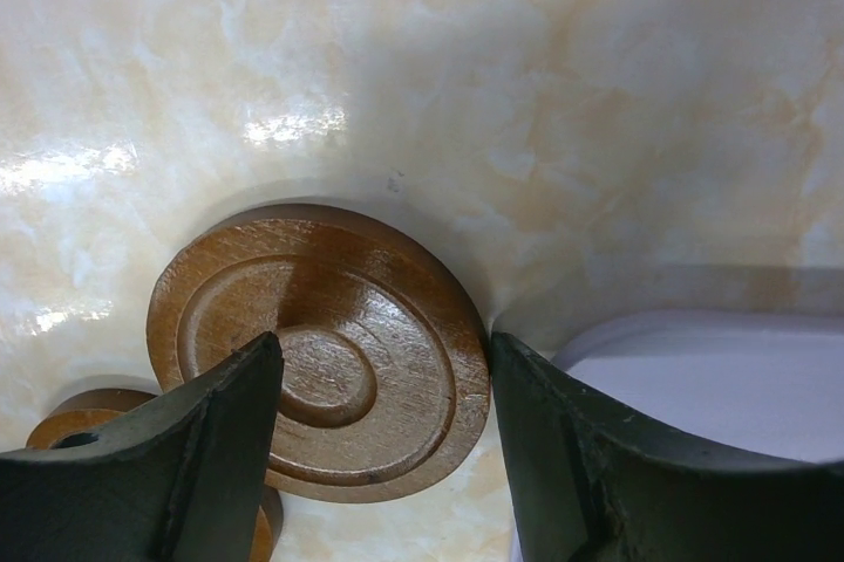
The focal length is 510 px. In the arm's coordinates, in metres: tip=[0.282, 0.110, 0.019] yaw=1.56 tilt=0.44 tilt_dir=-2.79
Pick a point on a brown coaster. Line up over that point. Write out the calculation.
Brown coaster: at (305, 272)
Spot straight below the gripper: (384, 346)
Gap right in the image ≈ -0.022 m
Gap up in the image ≈ 0.023 m
Image right, in the arm's axes = (cos(yaw), sin(yaw)) = (cos(1.56), sin(1.56)) = (0.011, 1.000)
Image up, in the arm's axes = (-sin(yaw), cos(yaw)) = (-1.000, 0.011)
Move = gap right · image right + gap up · image up = -0.022 · (0.011, 1.000) + 0.023 · (-1.000, 0.011) = (-0.023, -0.022) m
New position = tip + move = (0.282, 0.110) + (-0.023, -0.022) = (0.259, 0.088) m
Length of the move = √((-0.023)² + (-0.022)²) = 0.032 m
Lined up before moving (within 0.02 m)? 0.032 ≥ 0.02, so no
